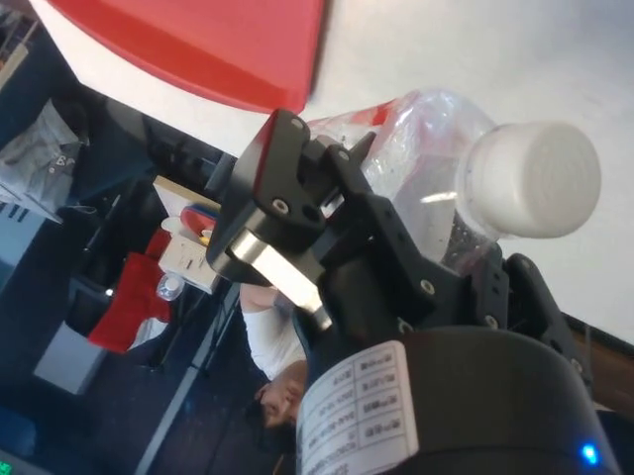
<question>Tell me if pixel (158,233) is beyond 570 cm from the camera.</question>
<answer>No.</answer>
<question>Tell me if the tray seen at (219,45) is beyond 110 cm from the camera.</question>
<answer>No.</answer>
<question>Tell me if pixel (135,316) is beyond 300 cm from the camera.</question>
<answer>No.</answer>
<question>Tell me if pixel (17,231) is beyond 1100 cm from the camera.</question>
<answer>No.</answer>
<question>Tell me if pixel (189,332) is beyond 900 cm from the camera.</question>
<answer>No.</answer>
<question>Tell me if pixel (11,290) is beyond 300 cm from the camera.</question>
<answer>Yes.</answer>
